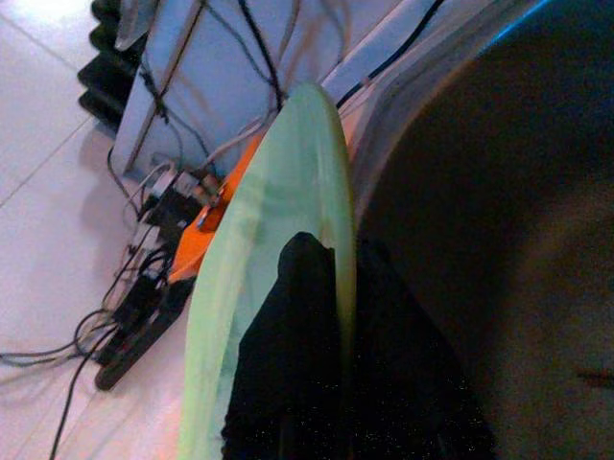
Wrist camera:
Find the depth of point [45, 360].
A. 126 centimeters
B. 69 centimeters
B
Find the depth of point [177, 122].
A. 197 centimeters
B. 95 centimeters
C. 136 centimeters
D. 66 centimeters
D
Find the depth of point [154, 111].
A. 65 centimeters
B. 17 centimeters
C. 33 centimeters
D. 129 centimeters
A
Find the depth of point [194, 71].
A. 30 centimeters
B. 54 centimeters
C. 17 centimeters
B
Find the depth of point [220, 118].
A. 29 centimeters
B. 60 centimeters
B
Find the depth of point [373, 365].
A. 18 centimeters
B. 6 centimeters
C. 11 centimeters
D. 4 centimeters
B
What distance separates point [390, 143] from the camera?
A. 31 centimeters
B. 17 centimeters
A
